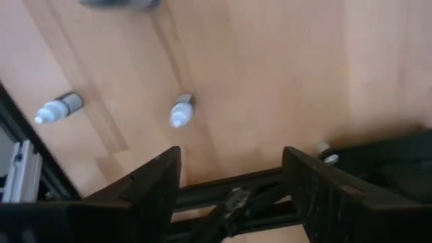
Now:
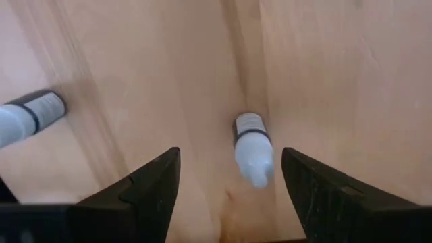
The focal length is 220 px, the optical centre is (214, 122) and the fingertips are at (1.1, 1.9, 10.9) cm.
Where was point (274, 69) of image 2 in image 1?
[193, 68]
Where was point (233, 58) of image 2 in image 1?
[170, 64]
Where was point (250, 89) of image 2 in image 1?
[182, 81]
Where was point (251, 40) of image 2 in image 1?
[178, 53]
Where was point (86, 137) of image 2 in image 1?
[96, 119]
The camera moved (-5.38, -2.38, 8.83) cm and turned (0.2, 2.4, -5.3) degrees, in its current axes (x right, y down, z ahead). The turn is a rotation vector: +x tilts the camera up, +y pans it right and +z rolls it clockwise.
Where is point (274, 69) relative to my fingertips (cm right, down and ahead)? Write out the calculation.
Same point in image 1: (193, 68)
Lens distortion: small
Corrected for the turn = (193, 68) rotated by (-0.2, -2.4, 5.3) degrees = (189, 66)
Disparity in x = 189 - 274 = -85 px
Pixels from centre = 189 - 214 = -25 px
Depth = (focal length · move right - pixels from centre · move ahead) / disparity = (220 · (-5.38) - (-25) · 8.83) / (-85) = (-1183.6 - (-220.75)) / (-85) = -962.85 / (-85) = 11.3 cm
Right of the camera = (x - centre x) · depth / focal length = (274 - 214) · 11.3 / 220 = 3.1 cm
Down from the camera = (y - centre y) · depth / focal length = (69 - 122) · 11.3 / 220 = -2.7 cm
From the fingertips = (right, down, depth) - fingertips = (3.1, -2.7, 11.3) - (1.1, 1.9, 10.9) = (2.0, -4.6, 0.4) cm
Is that point where the fingertips would close? no
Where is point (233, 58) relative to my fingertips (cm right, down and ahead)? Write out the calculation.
Same point in image 1: (170, 64)
Lens distortion: small
Corrected for the turn = (170, 64) rotated by (-0.2, -2.4, 5.3) degrees = (166, 60)
Disparity in x = 166 - 233 = -67 px
Pixels from centre = 166 - 214 = -48 px
Depth = (focal length · move right - pixels from centre · move ahead) / disparity = (220 · (-5.38) - (-48) · 8.83) / (-67) = (-1183.6 - (-423.84)) / (-67) = -759.76 / (-67) = 11.3 cm
Right of the camera = (x - centre x) · depth / focal length = (233 - 214) · 11.3 / 220 = 1.0 cm
Down from the camera = (y - centre y) · depth / focal length = (58 - 122) · 11.3 / 220 = -3.3 cm
From the fingertips = (right, down, depth) - fingertips = (1.0, -3.3, 11.3) - (1.1, 1.9, 10.9) = (-0.1, -5.2, 0.4) cm
Is that point where the fingertips would close? no
